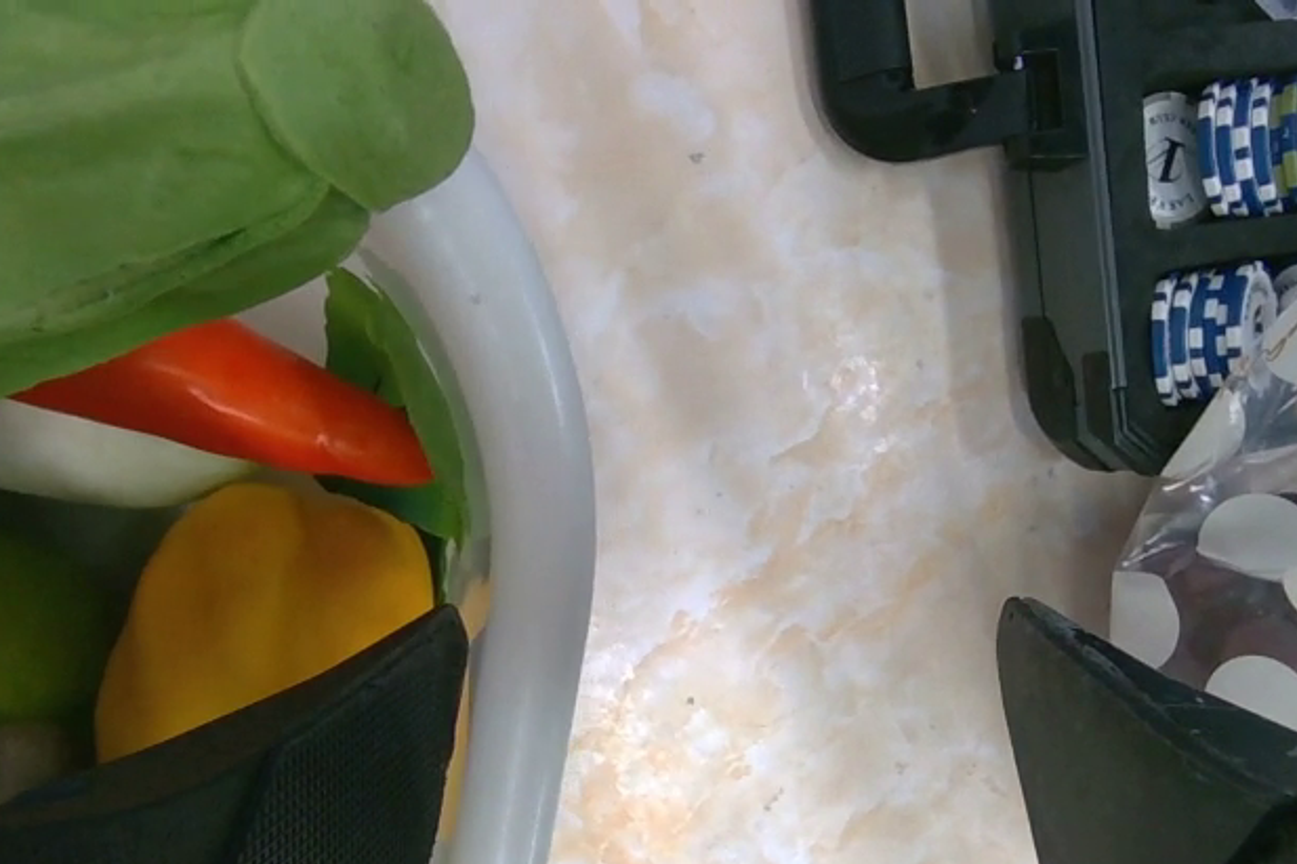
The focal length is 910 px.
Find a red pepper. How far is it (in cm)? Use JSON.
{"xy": [215, 389], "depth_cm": 16.1}
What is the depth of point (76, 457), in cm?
17.0
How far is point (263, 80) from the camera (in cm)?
8.2
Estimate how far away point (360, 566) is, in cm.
18.8
